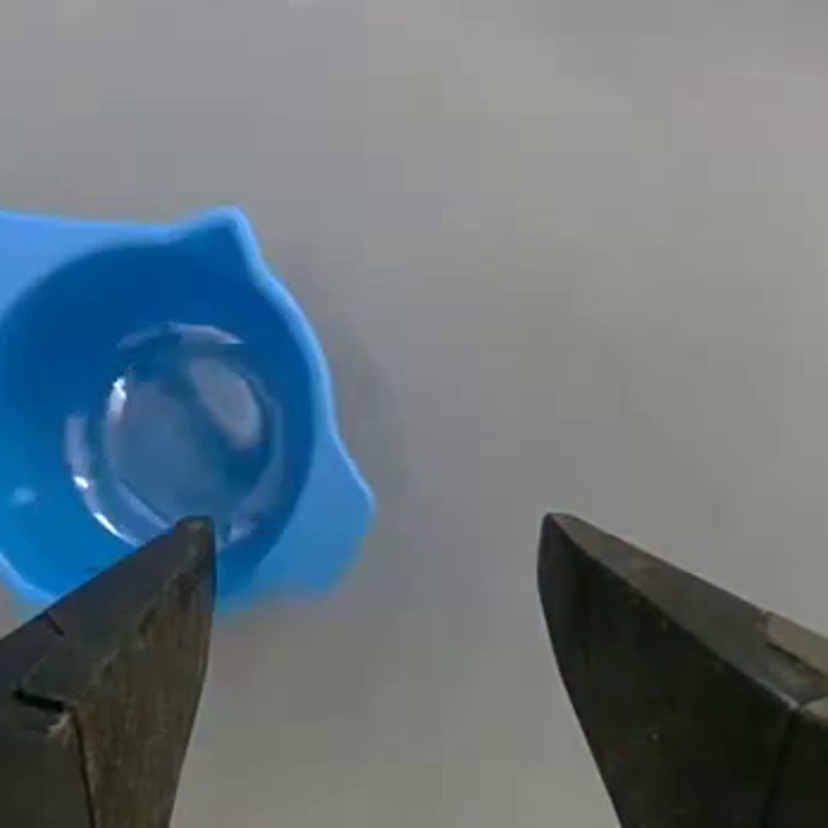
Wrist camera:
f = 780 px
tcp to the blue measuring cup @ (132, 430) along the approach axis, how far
Roughly 4.2 centimetres

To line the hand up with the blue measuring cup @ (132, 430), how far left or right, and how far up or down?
4.6 centimetres left / 0.5 centimetres up

